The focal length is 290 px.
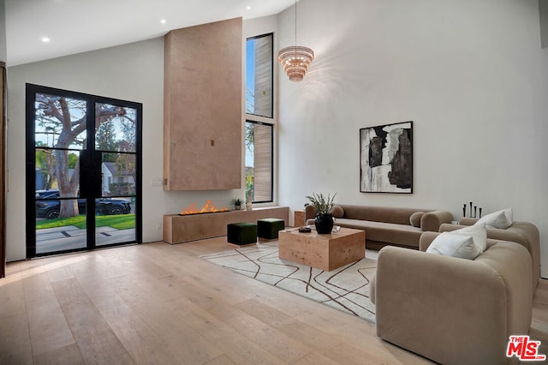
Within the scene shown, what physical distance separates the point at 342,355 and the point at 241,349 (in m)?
0.76

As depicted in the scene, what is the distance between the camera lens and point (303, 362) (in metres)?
2.09

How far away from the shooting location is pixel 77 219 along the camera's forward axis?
17.0 feet

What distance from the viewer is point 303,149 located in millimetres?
7637

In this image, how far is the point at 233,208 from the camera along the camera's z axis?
7.34m

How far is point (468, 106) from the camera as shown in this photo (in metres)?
4.91

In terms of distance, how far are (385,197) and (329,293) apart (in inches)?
130

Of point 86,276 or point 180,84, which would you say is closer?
point 86,276

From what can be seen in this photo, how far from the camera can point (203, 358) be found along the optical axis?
2.13m

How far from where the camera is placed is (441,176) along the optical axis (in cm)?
525

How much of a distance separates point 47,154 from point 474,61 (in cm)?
725

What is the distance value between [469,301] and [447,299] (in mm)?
129

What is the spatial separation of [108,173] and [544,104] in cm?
715

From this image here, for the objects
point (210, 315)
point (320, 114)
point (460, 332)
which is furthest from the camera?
point (320, 114)

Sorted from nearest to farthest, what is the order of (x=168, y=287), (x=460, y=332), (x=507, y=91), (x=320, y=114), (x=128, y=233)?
(x=460, y=332) → (x=168, y=287) → (x=507, y=91) → (x=128, y=233) → (x=320, y=114)

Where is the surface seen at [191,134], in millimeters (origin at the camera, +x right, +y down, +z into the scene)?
(-1760, -1031, 6227)

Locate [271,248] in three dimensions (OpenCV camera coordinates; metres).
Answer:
(-0.04, 1.23, 5.50)

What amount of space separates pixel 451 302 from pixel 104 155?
18.9ft

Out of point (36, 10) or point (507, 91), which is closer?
point (36, 10)

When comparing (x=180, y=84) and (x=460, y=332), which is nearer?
(x=460, y=332)

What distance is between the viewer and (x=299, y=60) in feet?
19.6

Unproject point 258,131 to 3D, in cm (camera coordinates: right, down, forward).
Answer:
(-44, -143, 819)

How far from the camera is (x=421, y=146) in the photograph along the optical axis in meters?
5.50
